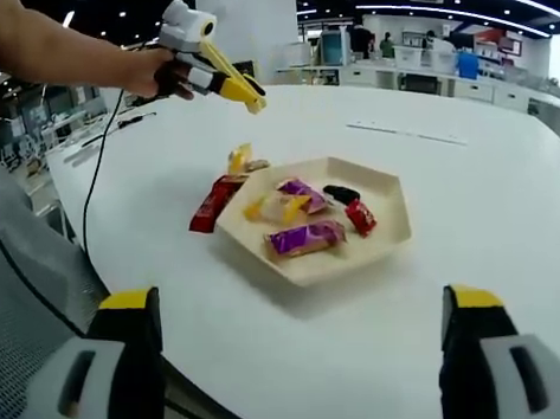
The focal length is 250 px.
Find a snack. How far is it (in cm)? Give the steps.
Location: (300, 240)
Endpoints: (270, 248), (344, 230)
Apparent span = sqrt((344 - 270)^2 + (248 - 230)^2) = 76 px
True span: about 7.4 cm
Distance = focal length * true span / apparent span = 250 * 7.4 / 76 = 24.3 cm
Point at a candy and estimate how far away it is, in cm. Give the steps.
Location: (358, 211)
Endpoints: (350, 203), (370, 230)
Apparent span = sqrt((370 - 350)^2 + (230 - 203)^2) = 34 px
True span: about 3.6 cm
Distance = focal length * true span / apparent span = 250 * 3.6 / 34 = 26.5 cm
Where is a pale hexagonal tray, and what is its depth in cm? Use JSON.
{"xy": [379, 187], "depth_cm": 31.9}
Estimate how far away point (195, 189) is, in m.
0.38
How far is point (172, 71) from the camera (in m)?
0.30
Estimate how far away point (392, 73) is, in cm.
260.0
